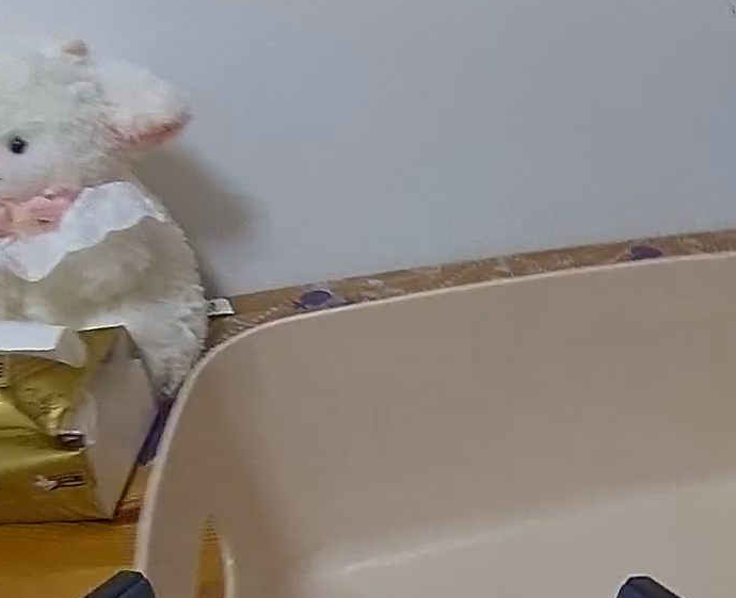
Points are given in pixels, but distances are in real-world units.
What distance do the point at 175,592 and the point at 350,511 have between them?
0.440 ft

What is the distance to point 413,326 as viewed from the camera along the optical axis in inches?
11.42

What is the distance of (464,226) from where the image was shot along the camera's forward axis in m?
0.592

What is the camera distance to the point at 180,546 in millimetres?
208

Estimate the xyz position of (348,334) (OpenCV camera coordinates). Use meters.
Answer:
(-0.007, 0.013, 0.288)

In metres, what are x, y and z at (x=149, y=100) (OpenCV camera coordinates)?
(-0.127, -0.118, 0.446)

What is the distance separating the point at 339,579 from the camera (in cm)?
31.6

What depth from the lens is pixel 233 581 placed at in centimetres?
25.0

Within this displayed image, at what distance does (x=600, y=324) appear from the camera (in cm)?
29.6

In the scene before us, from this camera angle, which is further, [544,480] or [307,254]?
[307,254]

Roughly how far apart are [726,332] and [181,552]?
22.5 cm

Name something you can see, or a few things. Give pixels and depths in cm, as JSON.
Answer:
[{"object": "beige plastic bin", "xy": [601, 382], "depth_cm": 30.6}, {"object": "white box", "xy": [3, 445], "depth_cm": 36.8}, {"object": "white plush lamb", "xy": [67, 200], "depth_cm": 44.1}]

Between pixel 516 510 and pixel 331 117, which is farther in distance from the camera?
pixel 331 117

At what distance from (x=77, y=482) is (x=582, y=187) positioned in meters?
0.413

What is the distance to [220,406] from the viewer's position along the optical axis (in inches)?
10.51

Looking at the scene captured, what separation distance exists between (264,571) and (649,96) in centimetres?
44.9

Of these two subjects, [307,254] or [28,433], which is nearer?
[28,433]

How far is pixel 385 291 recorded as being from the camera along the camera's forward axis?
571mm
